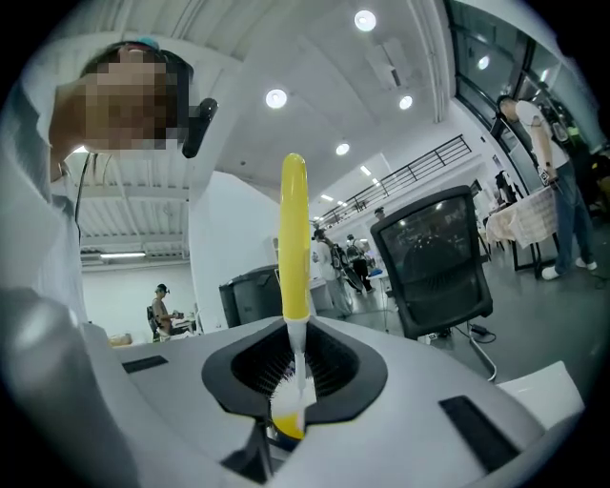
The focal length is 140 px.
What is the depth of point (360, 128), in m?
4.12
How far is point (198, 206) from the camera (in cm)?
158.2
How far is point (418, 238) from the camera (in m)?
0.51
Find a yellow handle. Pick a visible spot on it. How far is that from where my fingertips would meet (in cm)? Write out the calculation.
Where the fingertips would meet: pixel (293, 312), depth ≈ 10.7 cm
Yellow handle: pixel (293, 207), depth ≈ 8.1 cm
Forward = object depth - fingertip depth = 8.1 - 10.7 = -2.6 cm
Right of the fingertips ≈ 0.2 cm
Down from the fingertips ≈ -7.5 cm
Total distance = √(forward² + right² + down²) = √((-2.6)² + 0.2² + (-7.5)²) = 7.9 cm
